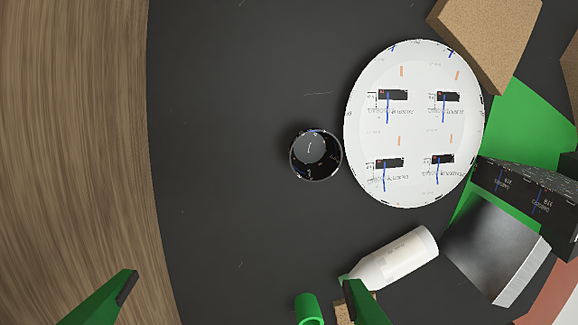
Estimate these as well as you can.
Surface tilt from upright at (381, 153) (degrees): 90
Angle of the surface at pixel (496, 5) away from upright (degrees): 90
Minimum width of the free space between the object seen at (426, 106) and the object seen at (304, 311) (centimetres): 16.0
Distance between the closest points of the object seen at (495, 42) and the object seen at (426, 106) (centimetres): 0.8
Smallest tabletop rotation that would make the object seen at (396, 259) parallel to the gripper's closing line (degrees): 27
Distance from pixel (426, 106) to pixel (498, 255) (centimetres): 19.6
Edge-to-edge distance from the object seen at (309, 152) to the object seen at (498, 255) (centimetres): 21.3
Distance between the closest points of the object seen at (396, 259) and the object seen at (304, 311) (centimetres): 4.0
